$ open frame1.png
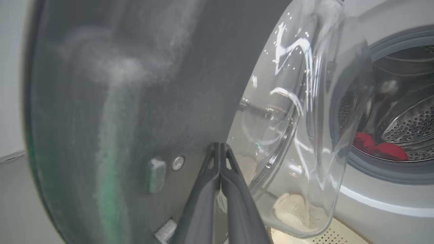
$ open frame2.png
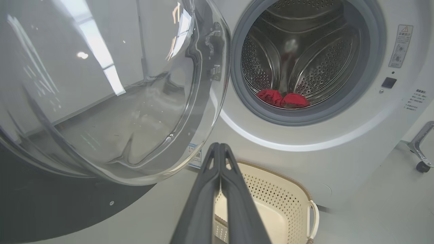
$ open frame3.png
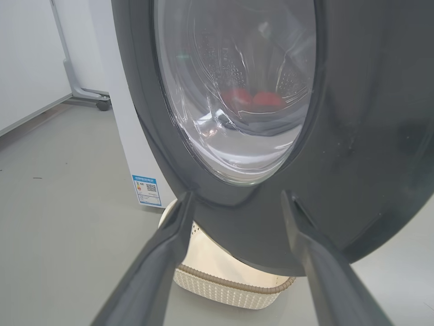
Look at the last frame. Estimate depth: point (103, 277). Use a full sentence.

The image puts point (103, 277) at a depth of 520 millimetres.

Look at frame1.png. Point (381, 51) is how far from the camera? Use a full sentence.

Along the camera's viewing axis, point (381, 51) is 334 millimetres out.

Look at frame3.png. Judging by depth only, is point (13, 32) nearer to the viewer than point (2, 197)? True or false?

false

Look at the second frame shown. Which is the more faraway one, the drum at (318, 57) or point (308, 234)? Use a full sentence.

Between the drum at (318, 57) and point (308, 234), the greater distance from the camera belongs to the drum at (318, 57).

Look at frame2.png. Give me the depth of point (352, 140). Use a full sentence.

The distance from the camera to point (352, 140) is 422 millimetres.

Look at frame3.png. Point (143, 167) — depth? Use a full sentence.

The depth of point (143, 167) is 586 millimetres.

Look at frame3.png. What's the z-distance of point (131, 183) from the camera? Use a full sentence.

Along the camera's viewing axis, point (131, 183) is 784 millimetres out.

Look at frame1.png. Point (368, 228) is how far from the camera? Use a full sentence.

From the look of it, point (368, 228) is 441 millimetres from the camera.

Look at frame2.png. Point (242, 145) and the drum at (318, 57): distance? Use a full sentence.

From point (242, 145) to the drum at (318, 57) it is 432 millimetres.

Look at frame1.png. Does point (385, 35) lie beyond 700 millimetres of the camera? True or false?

false

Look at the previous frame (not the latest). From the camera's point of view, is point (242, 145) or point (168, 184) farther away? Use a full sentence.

Of point (168, 184) and point (242, 145), the more remote from the camera is point (168, 184).

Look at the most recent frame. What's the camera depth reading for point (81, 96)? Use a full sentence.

Along the camera's viewing axis, point (81, 96) is 1230 millimetres out.

